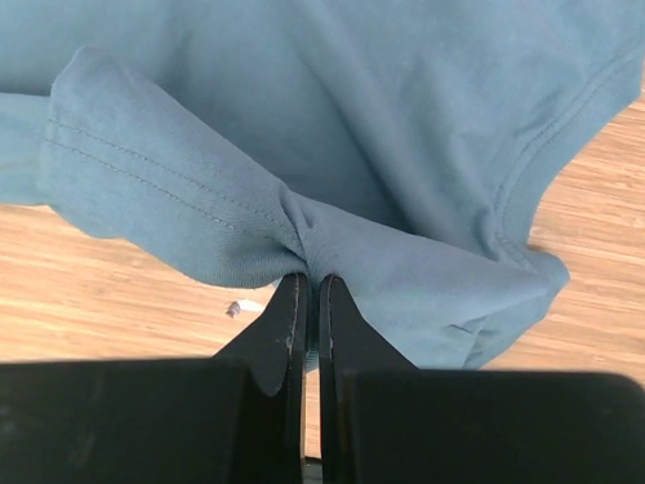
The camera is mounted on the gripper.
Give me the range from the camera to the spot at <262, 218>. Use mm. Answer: 149 mm
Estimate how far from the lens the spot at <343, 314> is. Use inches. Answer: 4.2 in
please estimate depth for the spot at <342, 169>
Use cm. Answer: 29.1 cm
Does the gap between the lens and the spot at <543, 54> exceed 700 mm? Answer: no
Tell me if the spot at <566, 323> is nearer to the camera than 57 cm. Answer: yes
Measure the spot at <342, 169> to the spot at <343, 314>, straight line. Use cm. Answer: 19.4 cm
